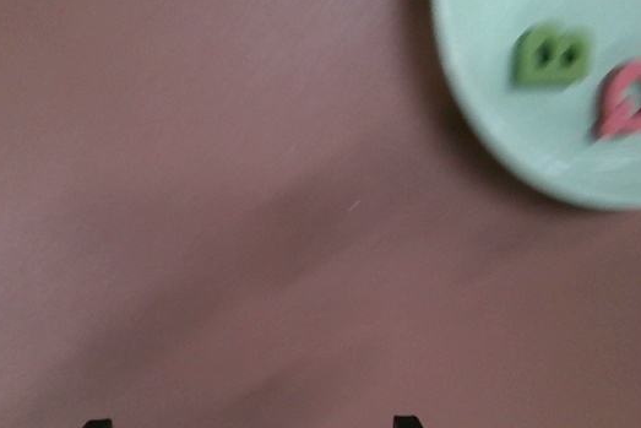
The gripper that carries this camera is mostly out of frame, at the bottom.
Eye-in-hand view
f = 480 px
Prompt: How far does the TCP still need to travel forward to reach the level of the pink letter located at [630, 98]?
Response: 6.8 centimetres

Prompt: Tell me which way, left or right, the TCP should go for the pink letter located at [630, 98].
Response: right

